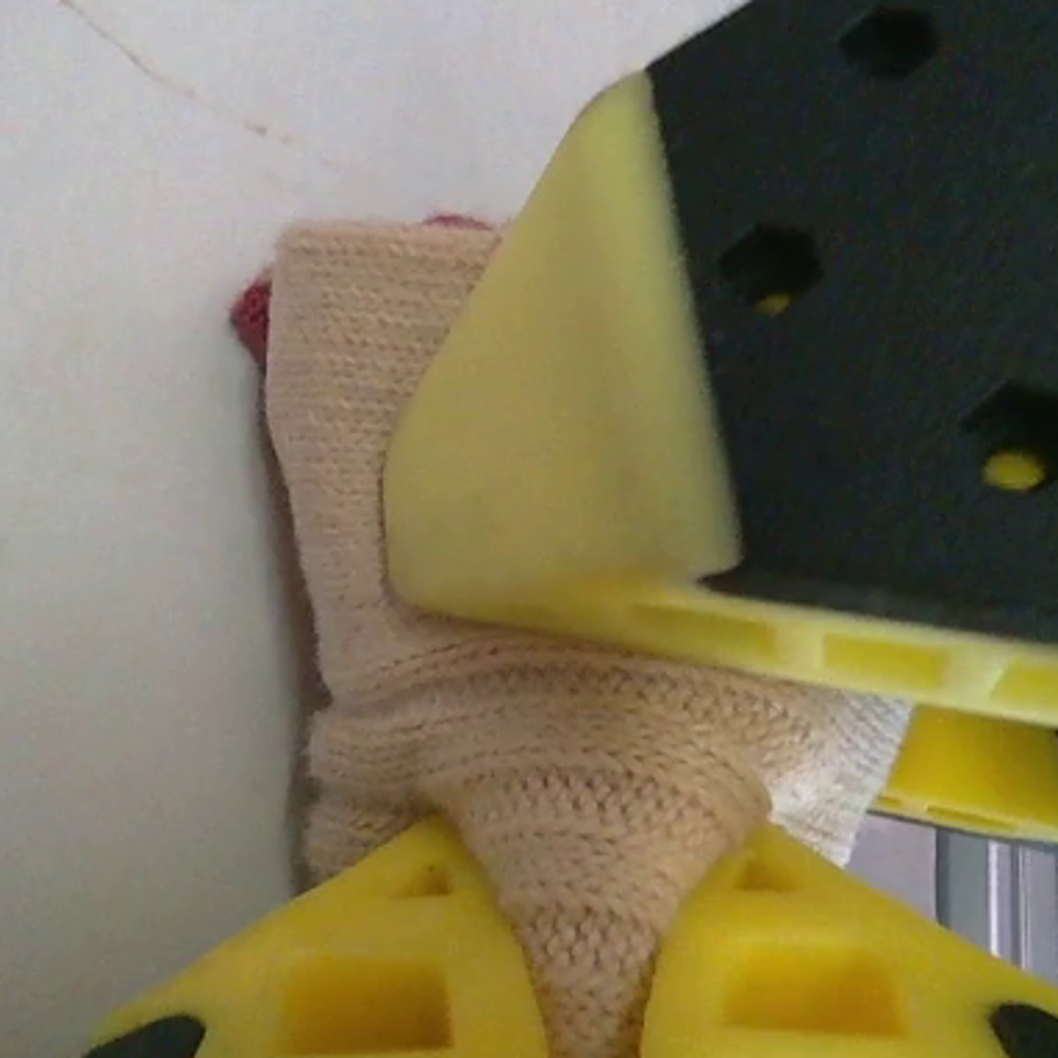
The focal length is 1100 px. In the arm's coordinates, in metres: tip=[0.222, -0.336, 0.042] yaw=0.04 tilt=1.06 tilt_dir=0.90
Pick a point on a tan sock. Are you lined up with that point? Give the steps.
Tan sock: pixel (523, 767)
Spot straight below the gripper: (388, 879)
Offset right in the image ≈ -0.017 m (measured in the arm's xy plane; from this camera angle, the point appears right of the landing spot)
Offset up in the image ≈ 0.010 m
Image right, in the arm's axes = (cos(yaw), sin(yaw)) = (cos(0.04), sin(0.04)) = (0.999, 0.040)
Image up, in the arm's axes = (-sin(yaw), cos(yaw)) = (-0.040, 0.999)
Move = offset right × image right + offset up × image up = -0.017 × (0.999, 0.040) + 0.010 × (-0.040, 0.999) = (-0.017, 0.009) m
Goal = tip + move = (0.222, -0.336) + (-0.017, 0.009) = (0.205, -0.327) m
Distance to move = √((-0.017)² + 0.009²) = 0.019 m
Lined up (within 0.02 m)? 0.019 < 0.02, so yes
